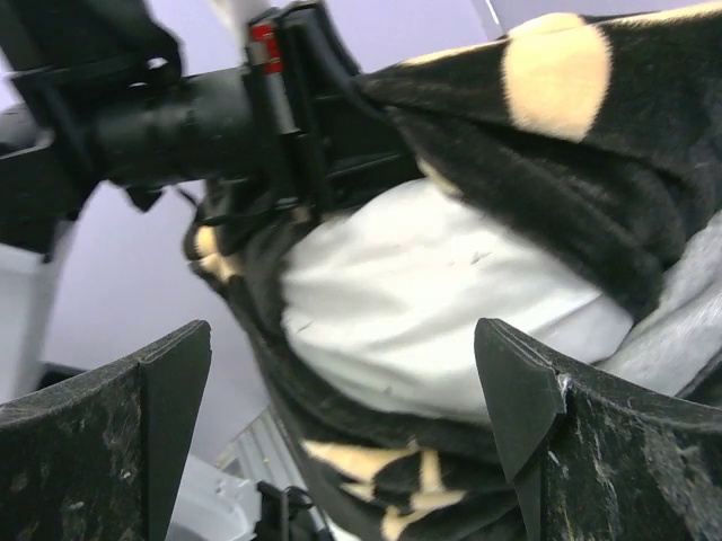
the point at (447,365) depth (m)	0.225
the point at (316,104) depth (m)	0.217
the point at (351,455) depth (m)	0.285
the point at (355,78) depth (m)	0.224
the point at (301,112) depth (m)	0.213
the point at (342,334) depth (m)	0.254
